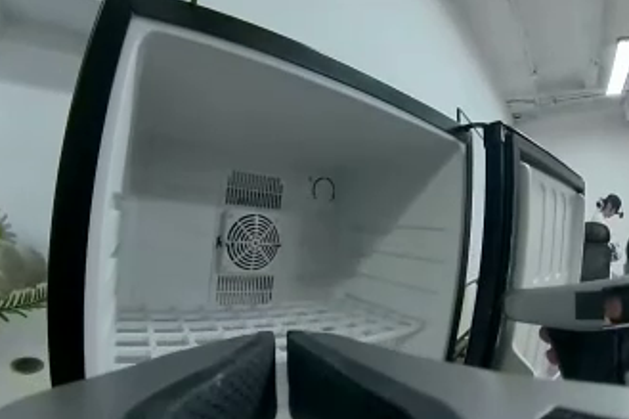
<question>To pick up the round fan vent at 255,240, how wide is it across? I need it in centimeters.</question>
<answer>It's about 8.2 cm across.</answer>
